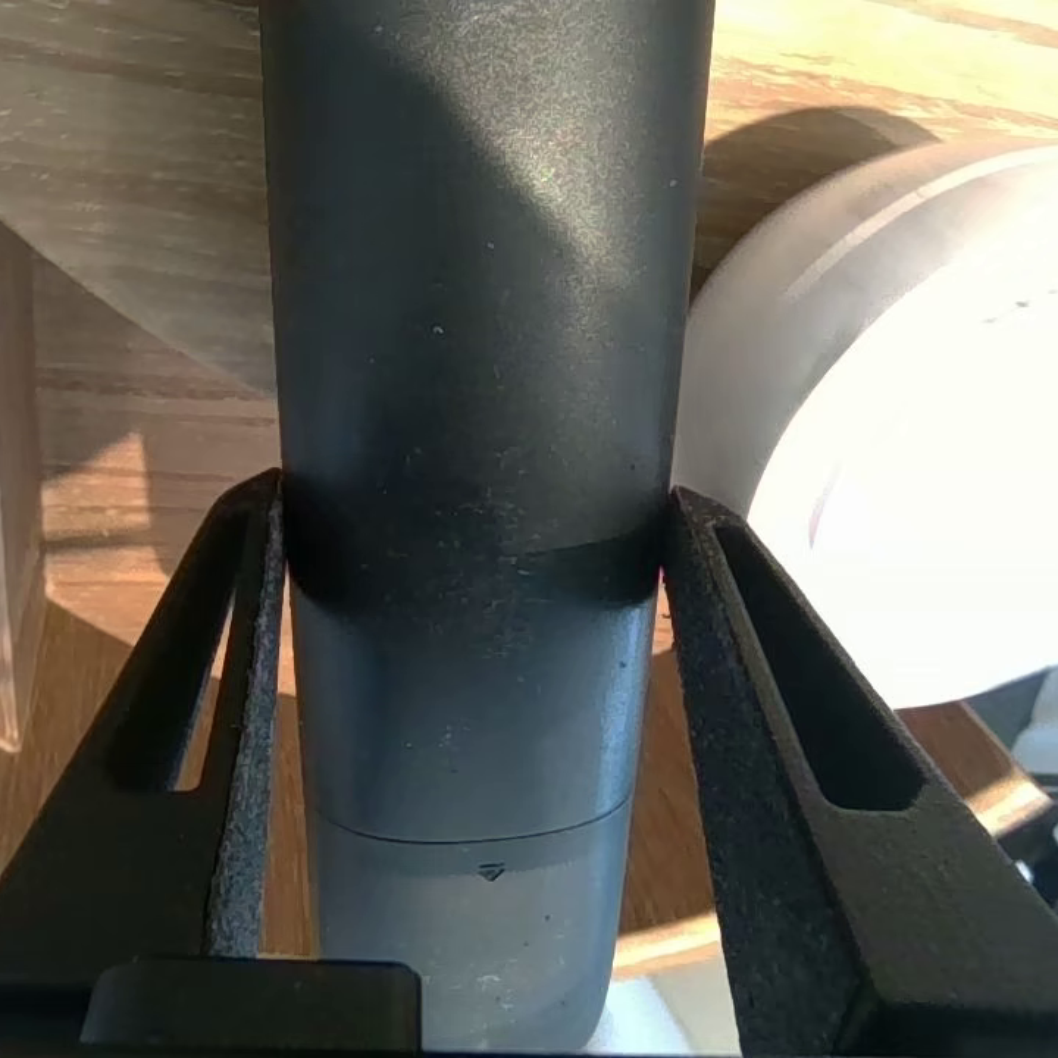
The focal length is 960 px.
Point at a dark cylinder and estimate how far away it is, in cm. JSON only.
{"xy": [481, 127], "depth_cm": 9.6}
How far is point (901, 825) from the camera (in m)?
0.081
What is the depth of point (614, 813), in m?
0.143
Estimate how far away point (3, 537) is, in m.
0.209
